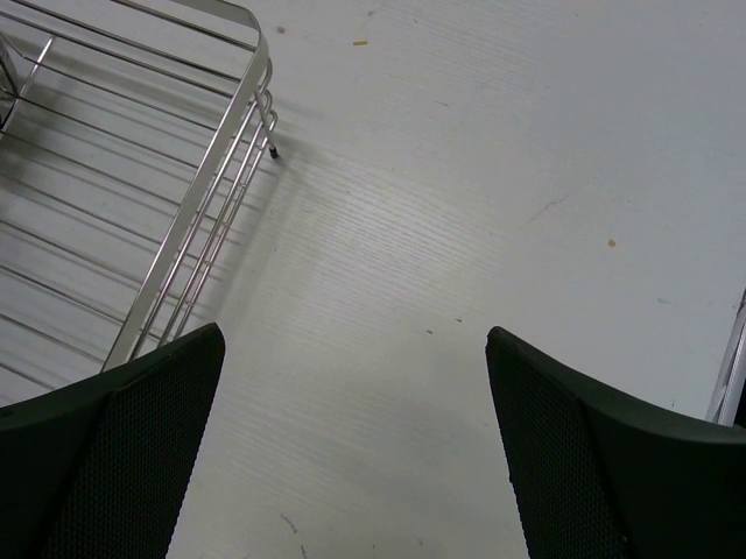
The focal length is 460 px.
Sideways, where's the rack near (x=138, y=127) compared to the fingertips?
184 mm to the left
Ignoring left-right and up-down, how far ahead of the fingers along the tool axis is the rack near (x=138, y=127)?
245 mm
